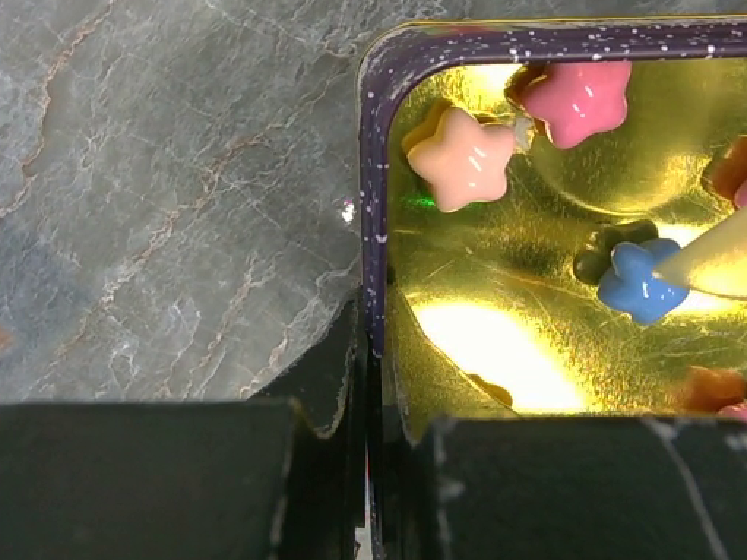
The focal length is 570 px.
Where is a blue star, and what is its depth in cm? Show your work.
Location: (630, 288)
Opposite edges: (637, 244), (646, 324)
Size in the image = √((646 - 637)² + (324 - 244)²) = 81 px
Actual size ≈ 2.4 cm
Distance = focal length · actual size / size in the image = 570 · 2.4 / 81 = 16.9 cm
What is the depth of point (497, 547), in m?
0.029
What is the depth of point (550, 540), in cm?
2.9
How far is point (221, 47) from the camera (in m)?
0.183
